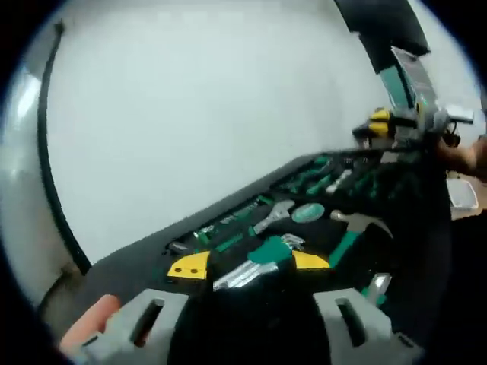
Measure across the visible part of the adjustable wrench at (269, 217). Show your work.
Real span ≈ 8.5 cm
Opposite edges: (254, 226), (295, 203)
Apparent span = √((295 - 254)² + (226 - 203)²) = 47 px
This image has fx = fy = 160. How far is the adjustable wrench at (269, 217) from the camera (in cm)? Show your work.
Distance = focal length × real span / apparent span = 160 × 8.5 / 47 = 28.9 cm
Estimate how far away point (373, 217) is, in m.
0.156
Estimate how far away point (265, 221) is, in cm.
26.8
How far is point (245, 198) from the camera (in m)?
0.463
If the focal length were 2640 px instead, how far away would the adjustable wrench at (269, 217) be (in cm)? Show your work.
Distance = focal length × real span / apparent span = 2640 × 8.5 / 47 = 477.4 cm
